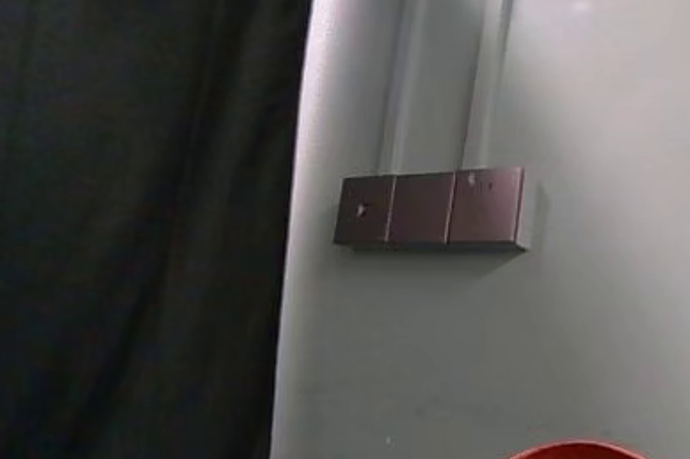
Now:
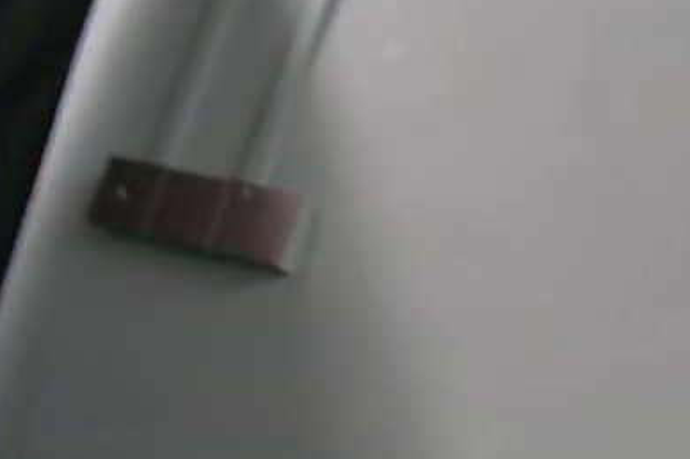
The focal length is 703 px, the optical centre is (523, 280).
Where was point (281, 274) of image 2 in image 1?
[519, 250]
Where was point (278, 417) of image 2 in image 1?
[544, 390]
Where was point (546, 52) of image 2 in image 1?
out of view
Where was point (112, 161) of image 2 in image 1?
[345, 182]
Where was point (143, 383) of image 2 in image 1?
[411, 382]
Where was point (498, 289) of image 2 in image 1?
out of view
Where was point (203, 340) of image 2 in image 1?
[458, 331]
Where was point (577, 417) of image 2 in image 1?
out of view
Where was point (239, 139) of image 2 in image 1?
[452, 136]
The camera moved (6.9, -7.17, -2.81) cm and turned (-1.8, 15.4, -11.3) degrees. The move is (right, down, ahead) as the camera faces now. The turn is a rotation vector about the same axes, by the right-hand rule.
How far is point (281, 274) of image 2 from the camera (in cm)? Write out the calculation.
Match in image 1: (519, 250)
Lens distortion: small
With the camera's turn undone = (519, 250) rotated by (1.8, -15.4, 11.3) degrees = (335, 207)
Disparity in y = 207 − 274 = -67 px
Pixels from centre = 207 − 280 = -73 px
Depth = (focal length × move down − pixels from centre × move ahead) / disparity = (703 × (-7.17) − (-73) × (-2.81)) / (-67) = (-5040.51 − 205.13) / (-67) = -5245.64 / (-67) = 78.3 cm
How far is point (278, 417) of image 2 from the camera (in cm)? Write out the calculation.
Match in image 1: (544, 390)
Lens distortion: small
With the camera's turn undone = (544, 390) rotated by (1.8, -15.4, 11.3) degrees = (333, 354)
Disparity in y = 354 − 417 = -63 px
Pixels from centre = 354 − 280 = 74 px
Depth = (focal length × move down − pixels from centre × move ahead) / disparity = (703 × (-7.17) − 74 × (-2.81)) / (-63) = (-5040.51 − (-207.94)) / (-63) = -4832.57 / (-63) = 76.7 cm
